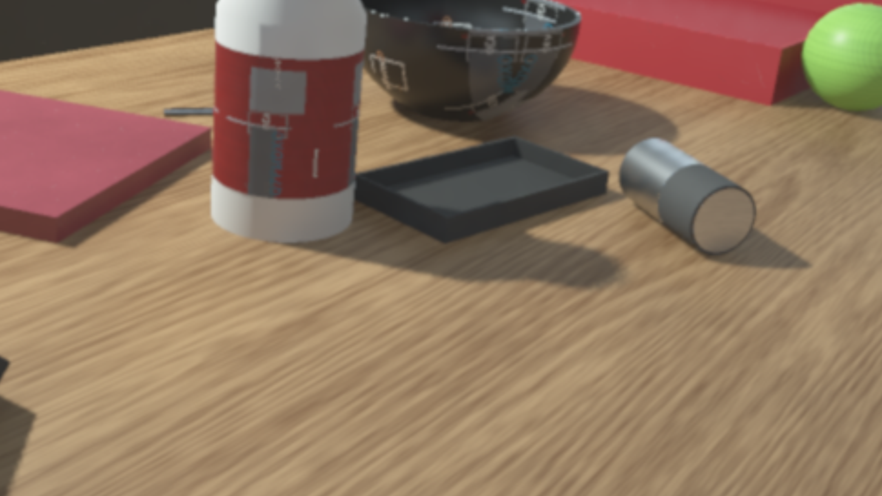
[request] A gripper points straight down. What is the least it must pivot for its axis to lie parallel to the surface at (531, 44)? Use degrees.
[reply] About 4 degrees
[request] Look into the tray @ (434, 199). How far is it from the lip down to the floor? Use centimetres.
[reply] About 0.8 cm
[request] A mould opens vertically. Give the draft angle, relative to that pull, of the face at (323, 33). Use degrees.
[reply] About 2 degrees
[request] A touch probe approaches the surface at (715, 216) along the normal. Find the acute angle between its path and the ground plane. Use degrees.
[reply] About 0 degrees
